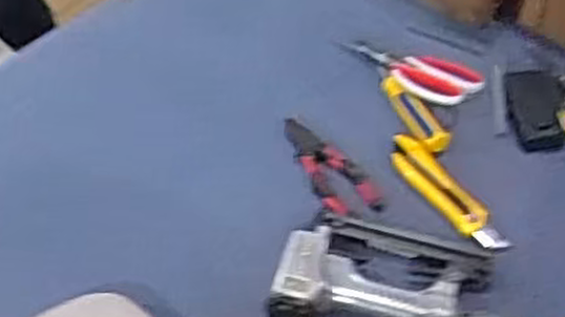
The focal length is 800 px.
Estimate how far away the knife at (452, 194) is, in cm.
84.2
